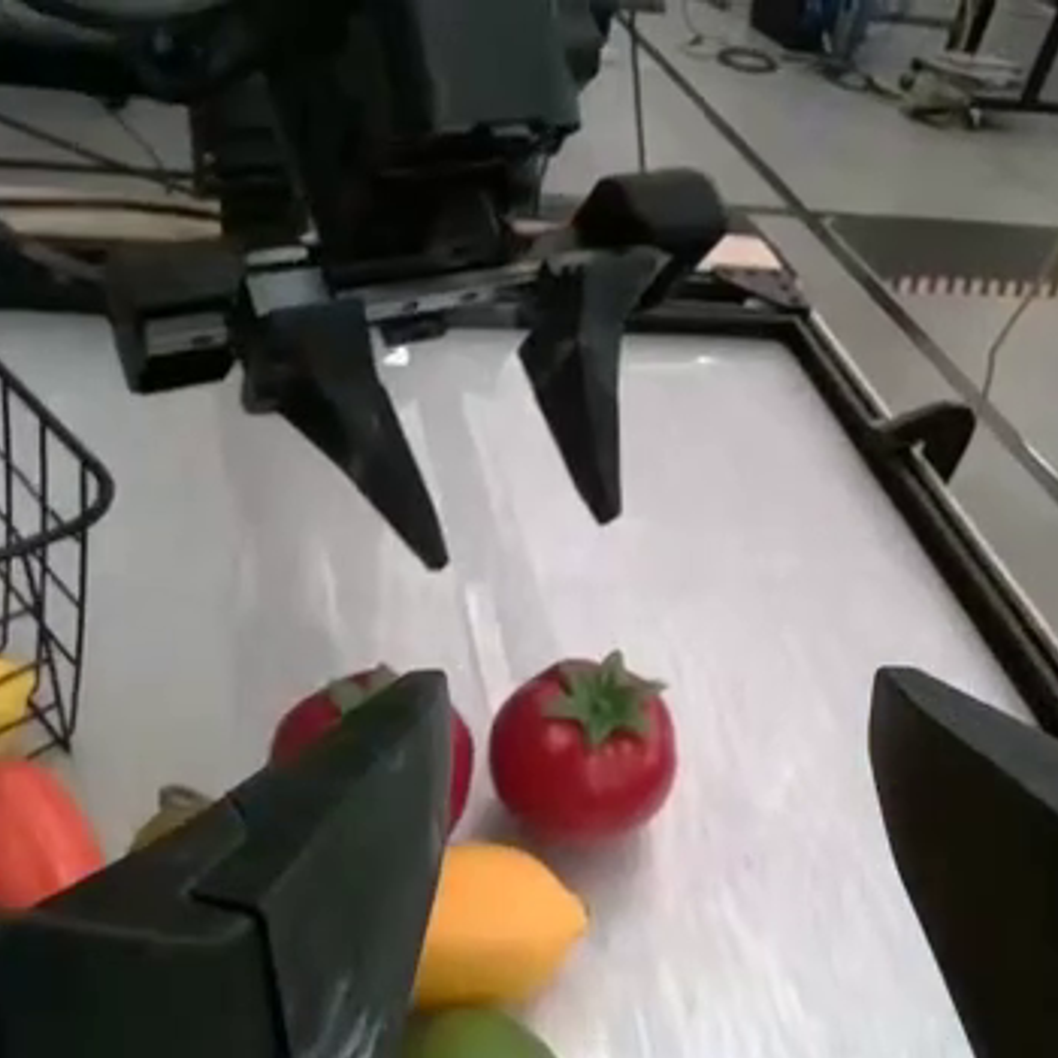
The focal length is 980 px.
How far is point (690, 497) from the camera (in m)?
0.57
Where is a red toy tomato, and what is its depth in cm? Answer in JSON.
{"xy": [581, 726], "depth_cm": 35.5}
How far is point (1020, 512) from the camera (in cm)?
217.1
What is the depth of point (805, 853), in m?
0.40
